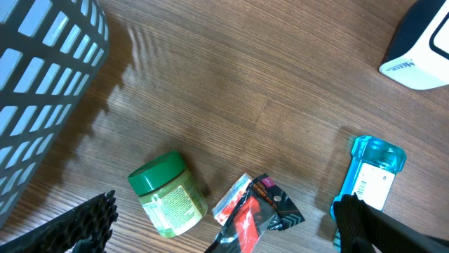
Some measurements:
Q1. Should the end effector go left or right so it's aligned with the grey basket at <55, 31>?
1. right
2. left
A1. 2

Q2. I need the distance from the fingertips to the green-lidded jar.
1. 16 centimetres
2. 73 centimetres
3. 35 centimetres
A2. 1

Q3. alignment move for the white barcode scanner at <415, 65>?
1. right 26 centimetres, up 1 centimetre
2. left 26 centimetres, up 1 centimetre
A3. 1

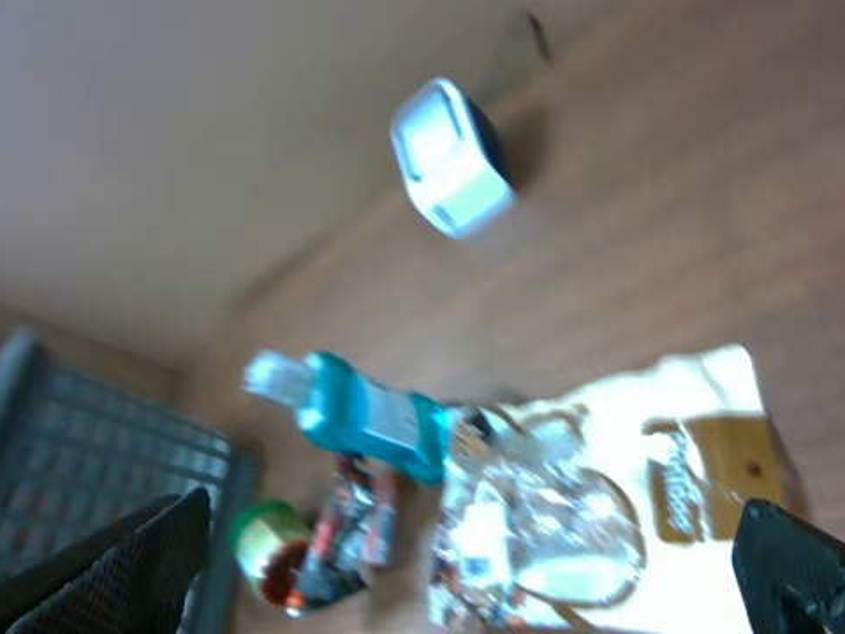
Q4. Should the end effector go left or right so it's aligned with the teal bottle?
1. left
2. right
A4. 1

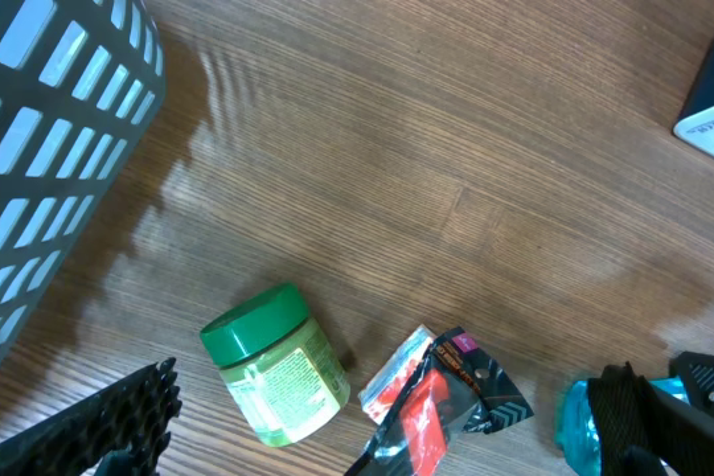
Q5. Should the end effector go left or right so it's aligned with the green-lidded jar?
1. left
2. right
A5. 1

